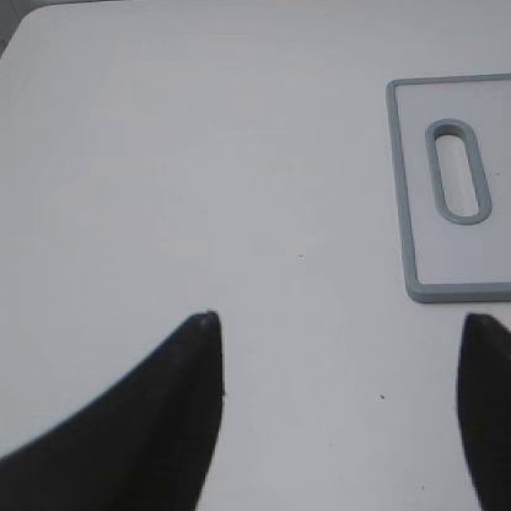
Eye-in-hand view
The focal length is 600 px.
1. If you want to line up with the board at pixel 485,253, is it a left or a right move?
The answer is right.
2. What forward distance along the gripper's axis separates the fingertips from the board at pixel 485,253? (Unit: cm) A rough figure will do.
Estimated 28 centimetres.
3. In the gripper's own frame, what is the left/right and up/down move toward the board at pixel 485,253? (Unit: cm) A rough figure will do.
Move the gripper 10 centimetres to the right and 11 centimetres down.
